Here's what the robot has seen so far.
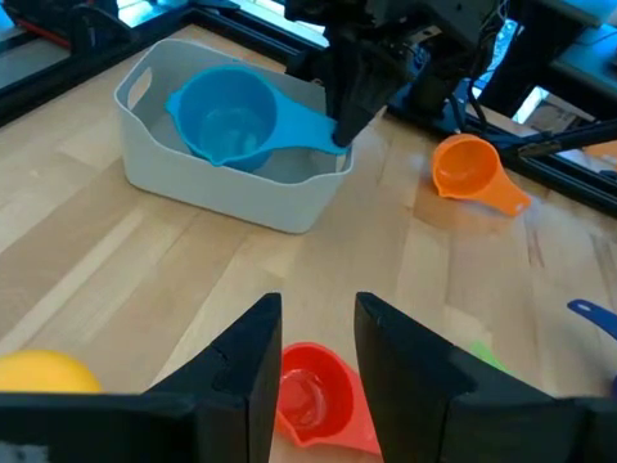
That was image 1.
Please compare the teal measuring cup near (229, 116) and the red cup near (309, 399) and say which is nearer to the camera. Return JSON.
{"result": "red cup"}
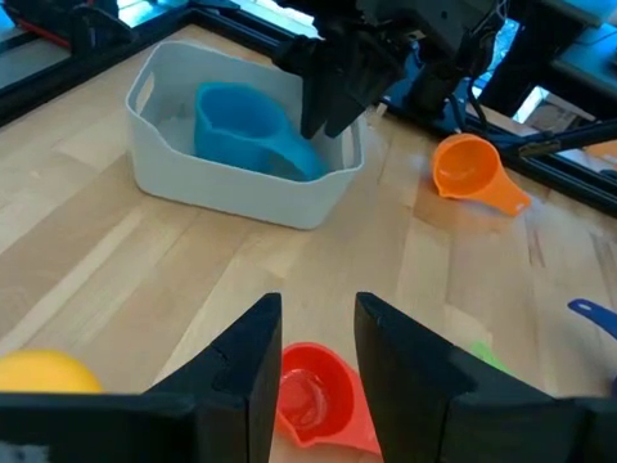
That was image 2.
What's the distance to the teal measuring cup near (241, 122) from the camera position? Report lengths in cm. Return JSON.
{"result_cm": 40}
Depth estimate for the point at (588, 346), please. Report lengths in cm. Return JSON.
{"result_cm": 42}
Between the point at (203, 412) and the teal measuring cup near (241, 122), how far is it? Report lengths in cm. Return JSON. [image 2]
{"result_cm": 39}
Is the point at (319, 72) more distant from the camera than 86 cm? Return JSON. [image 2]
{"result": false}
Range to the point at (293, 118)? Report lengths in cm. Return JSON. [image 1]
{"result_cm": 34}
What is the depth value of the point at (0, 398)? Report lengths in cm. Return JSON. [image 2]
{"result_cm": 3}
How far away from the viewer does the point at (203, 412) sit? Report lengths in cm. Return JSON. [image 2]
{"result_cm": 4}
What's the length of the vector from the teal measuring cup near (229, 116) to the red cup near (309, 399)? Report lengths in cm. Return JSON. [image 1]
{"result_cm": 23}
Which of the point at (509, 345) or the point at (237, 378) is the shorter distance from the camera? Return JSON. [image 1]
{"result": "point at (237, 378)"}
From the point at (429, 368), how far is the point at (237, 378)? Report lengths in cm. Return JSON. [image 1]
{"result_cm": 3}
